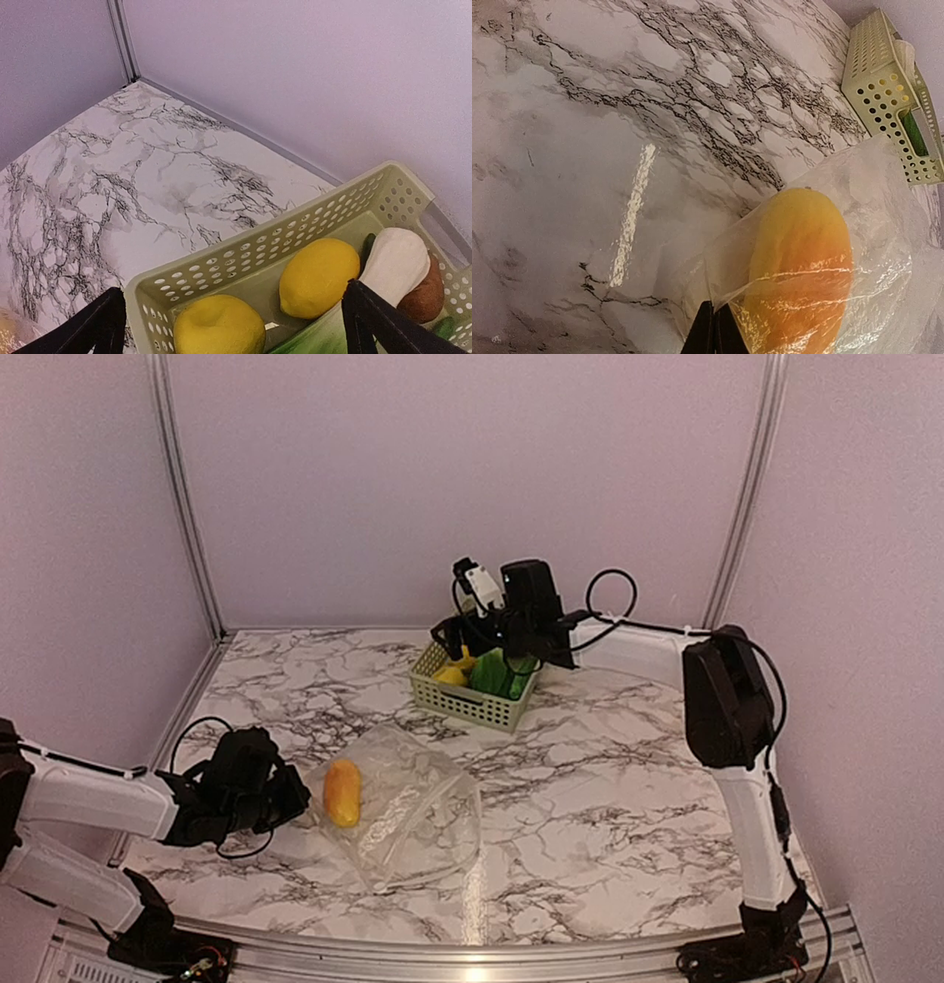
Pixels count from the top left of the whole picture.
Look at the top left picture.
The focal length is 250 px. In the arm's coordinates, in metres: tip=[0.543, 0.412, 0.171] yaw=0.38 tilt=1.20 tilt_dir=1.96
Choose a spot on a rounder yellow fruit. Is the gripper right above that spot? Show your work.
Rounder yellow fruit: pixel (219, 325)
Going straight down, the gripper lands at: (236, 331)
Error right in the picture ≈ -0.012 m
Error up in the picture ≈ 0.005 m
Picture right, in the arm's axes = (cos(yaw), sin(yaw)) = (cos(0.38), sin(0.38)) = (0.929, 0.371)
Picture up, in the arm's axes = (-sin(yaw), cos(yaw)) = (-0.371, 0.929)
Move = error right * picture right + error up * picture up = -0.012 * (0.929, 0.371) + 0.005 * (-0.371, 0.929) = (-0.013, 0.000) m
Target = tip + move = (0.543, 0.412) + (-0.013, 0.000) = (0.530, 0.412) m
Length of the move = sqrt((-0.013)^2 + 0.000^2) = 0.013 m
Lined up (within 0.02 m)? 0.013 < 0.02, so yes
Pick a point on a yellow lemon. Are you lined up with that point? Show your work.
Yellow lemon: pixel (319, 276)
Going straight down, the gripper lands at: (236, 331)
Error right in the picture ≈ 0.068 m
Error up in the picture ≈ 0.041 m
Picture right, in the arm's axes = (cos(yaw), sin(yaw)) = (cos(0.38), sin(0.38)) = (0.929, 0.371)
Picture up, in the arm's axes = (-sin(yaw), cos(yaw)) = (-0.371, 0.929)
Move = error right * picture right + error up * picture up = 0.068 * (0.929, 0.371) + 0.041 * (-0.371, 0.929) = (0.048, 0.063) m
Target = tip + move = (0.543, 0.412) + (0.048, 0.063) = (0.591, 0.475) m
Length of the move = sqrt(0.048^2 + 0.063^2) = 0.079 m
Lined up (within 0.02 m)? 0.079 >= 0.02, so no
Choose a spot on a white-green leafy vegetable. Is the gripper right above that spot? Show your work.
White-green leafy vegetable: pixel (394, 266)
Going straight down, the gripper lands at: (236, 331)
Error right in the picture ≈ 0.123 m
Error up in the picture ≈ 0.031 m
Picture right, in the arm's axes = (cos(yaw), sin(yaw)) = (cos(0.38), sin(0.38)) = (0.929, 0.371)
Picture up, in the arm's axes = (-sin(yaw), cos(yaw)) = (-0.371, 0.929)
Move = error right * picture right + error up * picture up = 0.123 * (0.929, 0.371) + 0.031 * (-0.371, 0.929) = (0.103, 0.074) m
Target = tip + move = (0.543, 0.412) + (0.103, 0.074) = (0.646, 0.486) m
Length of the move = sqrt(0.103^2 + 0.074^2) = 0.127 m
Lined up (within 0.02 m)? 0.127 >= 0.02, so no
